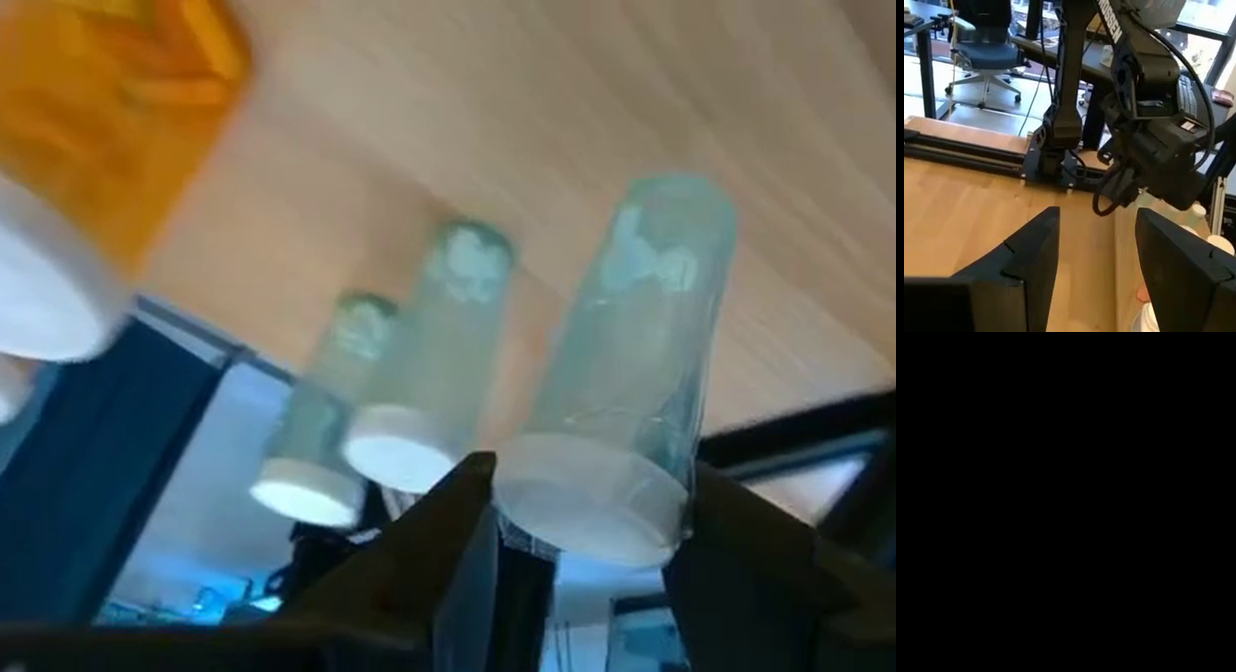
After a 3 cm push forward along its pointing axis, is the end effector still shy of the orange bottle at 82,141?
No
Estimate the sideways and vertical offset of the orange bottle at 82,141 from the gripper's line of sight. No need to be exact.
8 cm left and 5 cm up
